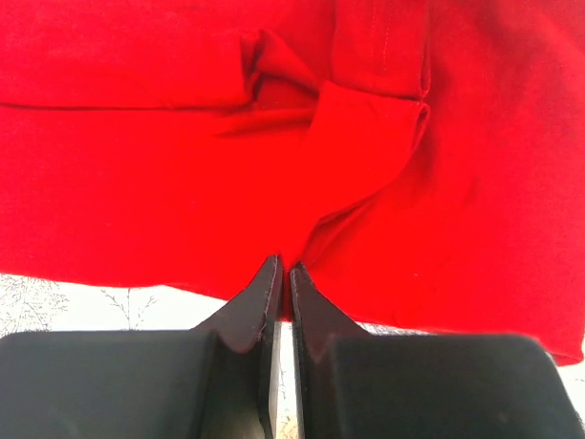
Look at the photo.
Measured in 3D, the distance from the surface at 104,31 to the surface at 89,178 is 3.0 inches.
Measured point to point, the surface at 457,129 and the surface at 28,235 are 9.0 inches apart.
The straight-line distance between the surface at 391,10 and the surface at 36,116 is 7.4 inches.
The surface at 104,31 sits 7.4 inches from the camera.
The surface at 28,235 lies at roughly 7.8 inches from the camera.
